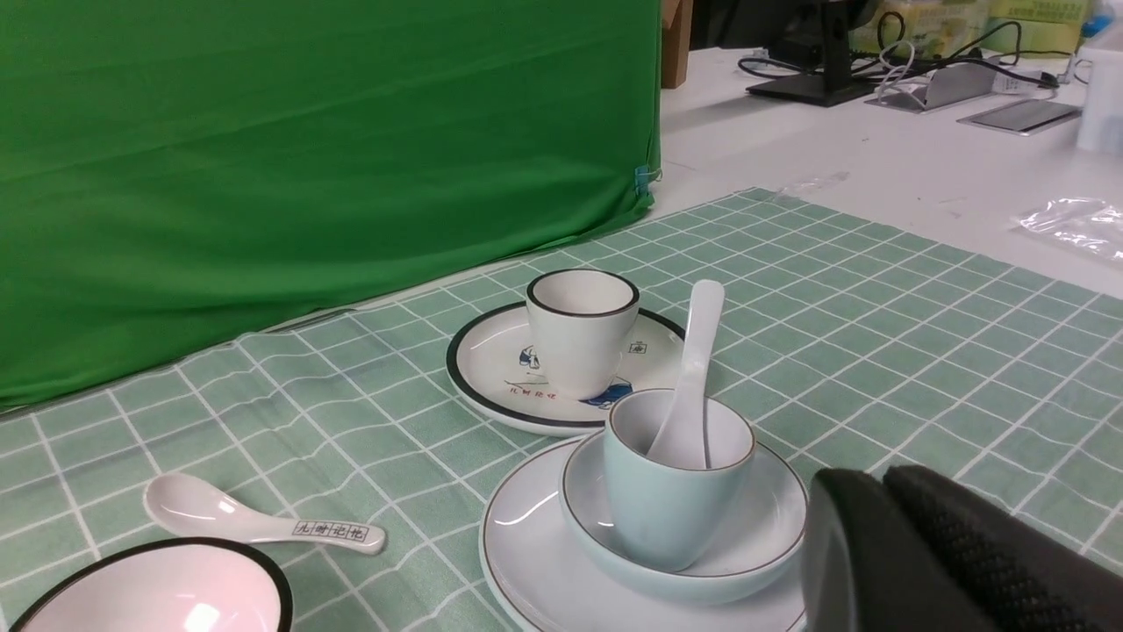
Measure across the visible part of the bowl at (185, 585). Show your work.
Actual size ≈ 10.1 cm
Edge pixels: (57, 584), (288, 584)
Size in pixels = 288 - 57 = 231 px
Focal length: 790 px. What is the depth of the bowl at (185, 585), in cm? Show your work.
Depth = focal length × actual size / size in pixels = 790 × 10.1 / 231 = 34.5 cm
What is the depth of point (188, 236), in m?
0.597
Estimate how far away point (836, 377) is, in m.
0.618
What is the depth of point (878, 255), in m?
0.830
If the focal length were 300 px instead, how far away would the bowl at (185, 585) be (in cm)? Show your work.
Depth = focal length × actual size / size in pixels = 300 × 10.1 / 231 = 13.1 cm
